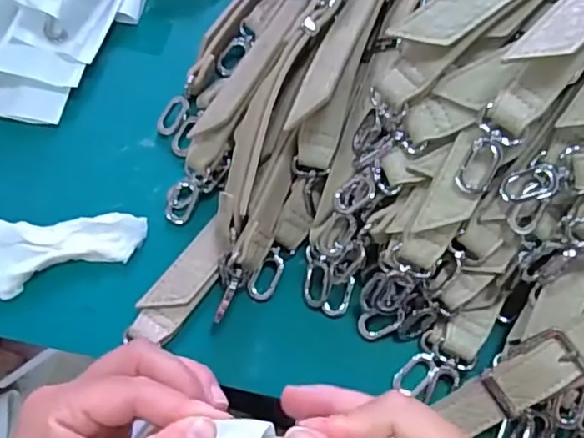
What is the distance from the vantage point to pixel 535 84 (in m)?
0.28

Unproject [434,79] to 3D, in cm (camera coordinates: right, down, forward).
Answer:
(7.1, -7.0, 29.7)

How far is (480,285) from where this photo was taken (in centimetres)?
33.3

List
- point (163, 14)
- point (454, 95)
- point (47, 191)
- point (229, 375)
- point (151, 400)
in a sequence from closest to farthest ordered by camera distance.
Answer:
point (151, 400) → point (454, 95) → point (229, 375) → point (47, 191) → point (163, 14)

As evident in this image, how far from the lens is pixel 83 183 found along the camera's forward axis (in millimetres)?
408

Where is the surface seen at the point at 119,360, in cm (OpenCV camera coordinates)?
(-7.4, 6.1, 26.7)

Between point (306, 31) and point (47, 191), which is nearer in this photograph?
point (306, 31)

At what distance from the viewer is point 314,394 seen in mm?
260

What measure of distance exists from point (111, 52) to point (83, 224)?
0.440 ft

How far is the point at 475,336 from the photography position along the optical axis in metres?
0.34

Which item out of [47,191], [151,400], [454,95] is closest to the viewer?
[151,400]

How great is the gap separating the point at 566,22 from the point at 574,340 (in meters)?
0.16

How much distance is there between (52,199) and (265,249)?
15.0cm

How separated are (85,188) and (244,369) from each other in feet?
0.53

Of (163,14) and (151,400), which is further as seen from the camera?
(163,14)

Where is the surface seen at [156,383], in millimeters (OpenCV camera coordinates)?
(-57, 70, 260)

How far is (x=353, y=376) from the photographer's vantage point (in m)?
0.35

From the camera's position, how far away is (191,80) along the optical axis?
41.4cm

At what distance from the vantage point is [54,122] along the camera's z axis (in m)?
0.43

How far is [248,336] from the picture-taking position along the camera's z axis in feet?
1.20

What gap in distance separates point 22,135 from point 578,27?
35.3 centimetres

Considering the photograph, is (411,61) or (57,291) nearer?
(411,61)

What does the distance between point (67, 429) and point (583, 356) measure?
0.811 ft
